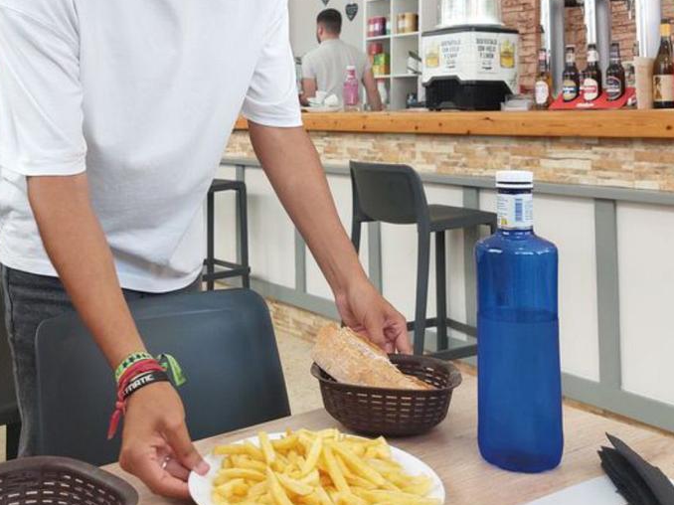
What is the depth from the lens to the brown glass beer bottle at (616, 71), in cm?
316.6
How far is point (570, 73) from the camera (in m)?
3.219
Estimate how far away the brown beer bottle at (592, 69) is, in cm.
317.6
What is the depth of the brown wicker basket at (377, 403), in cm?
91.3
